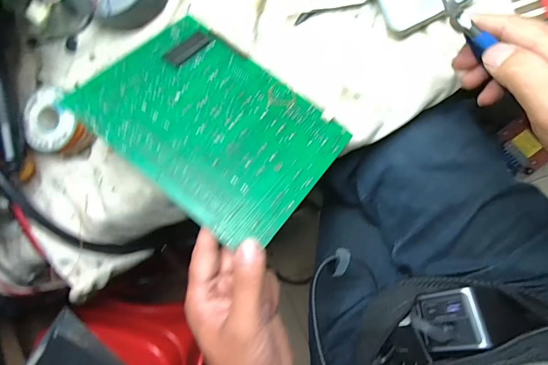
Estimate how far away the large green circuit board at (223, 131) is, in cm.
31.5
